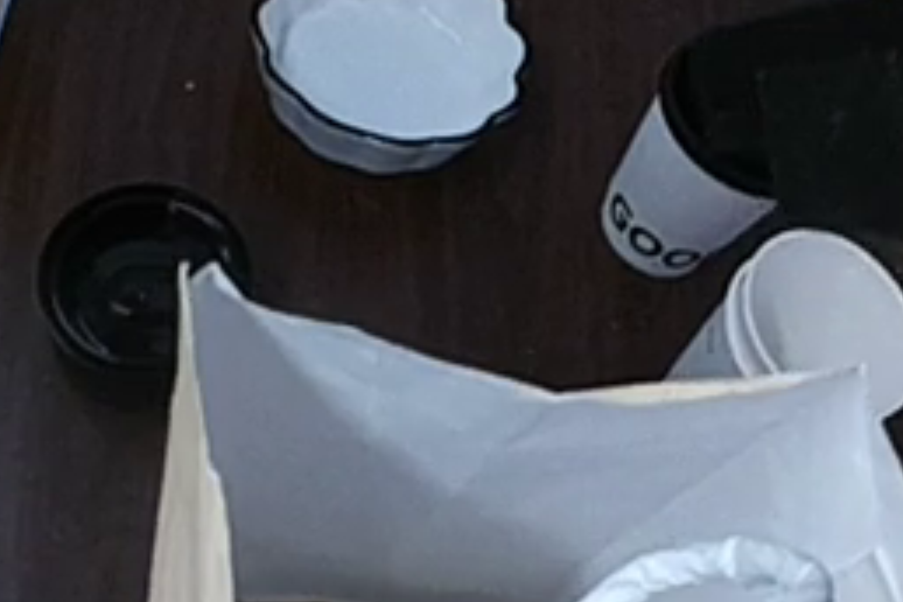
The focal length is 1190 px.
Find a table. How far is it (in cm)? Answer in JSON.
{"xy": [43, 505], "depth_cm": 45.2}
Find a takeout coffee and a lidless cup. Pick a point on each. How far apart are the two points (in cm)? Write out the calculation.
Takeout coffee: pixel (666, 215), depth ≈ 56.1 cm
Lidless cup: pixel (817, 309), depth ≈ 48.9 cm
Offset across the image ≈ 7.9 cm
Depth offset = 56.1 - 48.9 = 7.2 cm
Total distance = sqrt(offset across the image^2 + depth offset^2) = sqrt(7.9^2 + 7.2^2) = 10.7 cm
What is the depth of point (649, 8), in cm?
69.0
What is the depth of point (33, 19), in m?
0.53
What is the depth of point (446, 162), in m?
0.59
